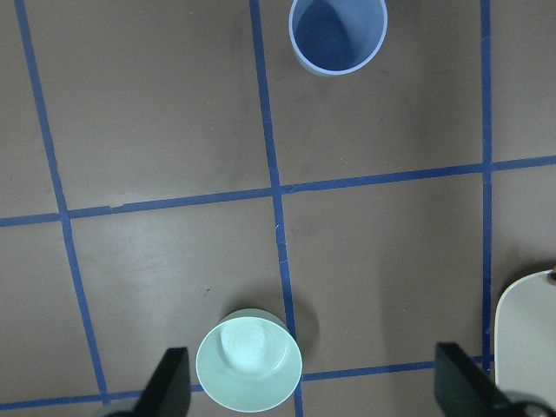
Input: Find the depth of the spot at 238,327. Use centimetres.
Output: Close to 48.8 cm.
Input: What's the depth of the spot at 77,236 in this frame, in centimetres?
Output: Somewhere near 46.8 cm.
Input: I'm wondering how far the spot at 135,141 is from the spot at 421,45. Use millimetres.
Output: roughly 322 mm
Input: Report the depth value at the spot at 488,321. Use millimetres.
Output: About 486 mm.
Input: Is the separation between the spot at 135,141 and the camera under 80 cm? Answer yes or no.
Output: yes
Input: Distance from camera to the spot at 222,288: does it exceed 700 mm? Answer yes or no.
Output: no
